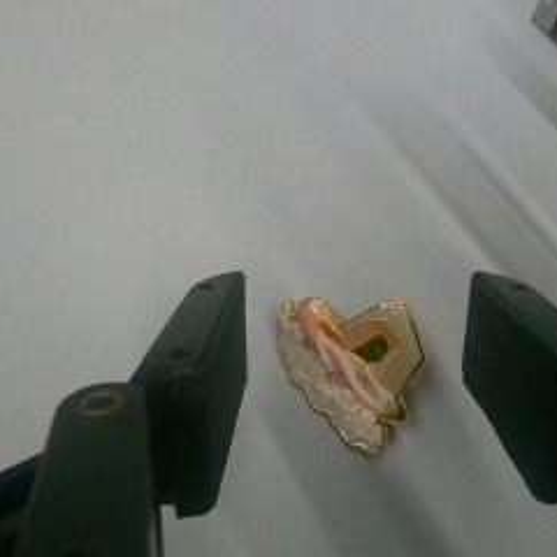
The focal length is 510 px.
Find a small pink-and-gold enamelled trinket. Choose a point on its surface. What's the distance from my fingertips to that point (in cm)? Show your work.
Where the fingertips would meet: at (343, 307), depth ≈ 11.2 cm
Small pink-and-gold enamelled trinket: at (353, 360), depth ≈ 11.1 cm
Ahead = object depth - fingertip depth = 11.1 - 11.2 = -0.1 cm
Right of the fingertips ≈ 0.2 cm
Down from the fingertips ≈ 1.2 cm
Distance = √(ahead² + right² + down²) = √((-0.1)² + 0.2² + 1.2²) = 1.2 cm
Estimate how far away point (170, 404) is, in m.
0.067
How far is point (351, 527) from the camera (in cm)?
10.8
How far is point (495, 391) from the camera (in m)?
0.087
